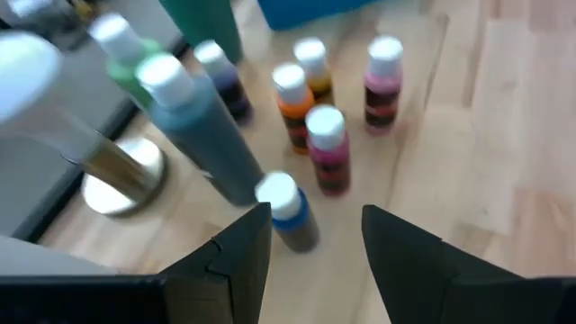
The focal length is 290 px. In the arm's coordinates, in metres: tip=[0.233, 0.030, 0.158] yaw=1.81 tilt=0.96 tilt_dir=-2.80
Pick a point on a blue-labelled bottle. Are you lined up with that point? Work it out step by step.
Blue-labelled bottle: at (288, 211)
Where the gripper would land if lowered vertically: (332, 297)
Error right in the picture ≈ -0.024 m
Error up in the picture ≈ 0.039 m
Picture right, in the arm's axes = (cos(yaw), sin(yaw)) = (cos(1.81), sin(1.81)) = (-0.237, 0.972)
Picture up, in the arm's axes = (-sin(yaw), cos(yaw)) = (-0.972, -0.237)
Move = error right × picture right + error up × picture up = -0.024 × (-0.237, 0.972) + 0.039 × (-0.972, -0.237) = (-0.032, -0.033) m
New position = tip + move = (0.233, 0.030) + (-0.032, -0.033) = (0.201, -0.003) m
Length of the move = √((-0.032)² + (-0.033)²) = 0.046 m
Lined up (within 0.02 m)? 0.046 ≥ 0.02, so no
